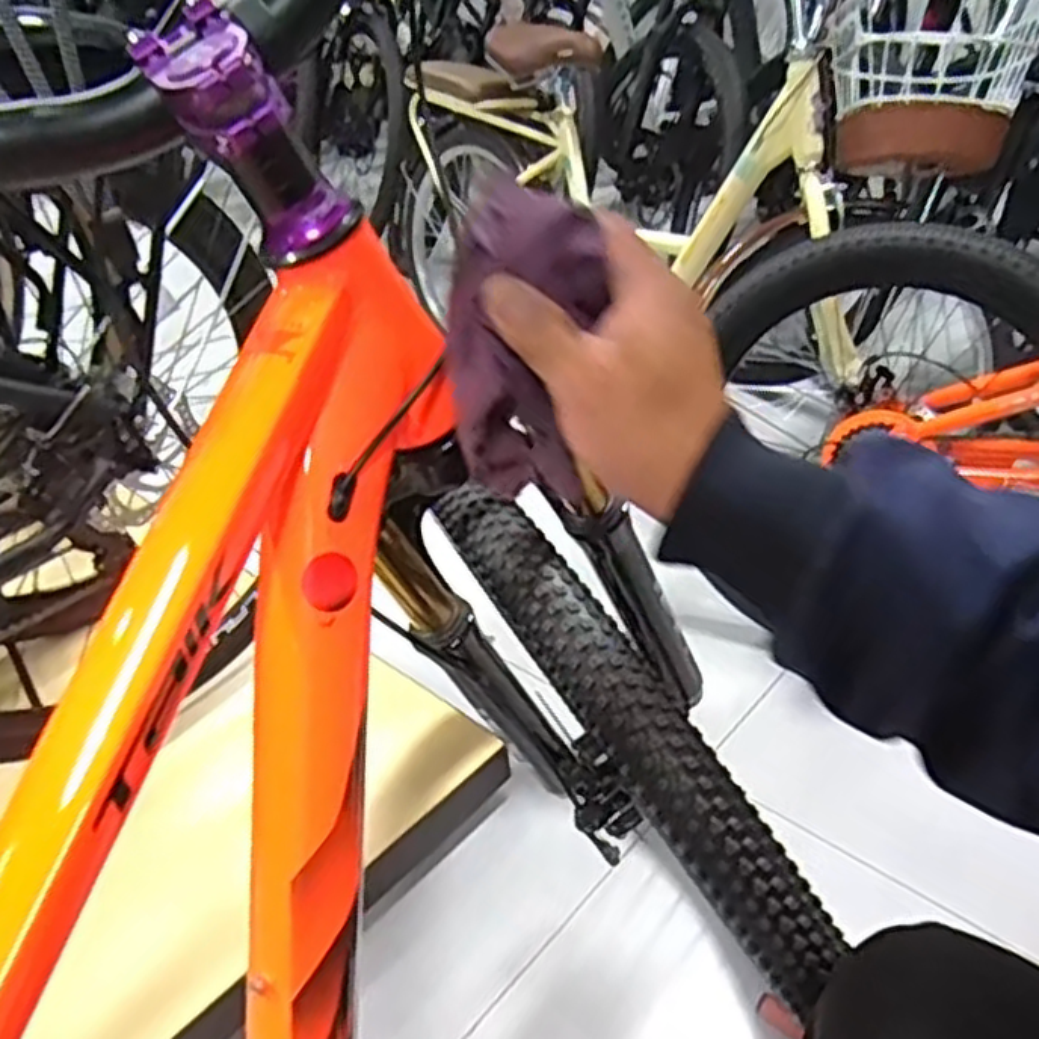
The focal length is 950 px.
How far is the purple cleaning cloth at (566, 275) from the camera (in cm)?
41.7
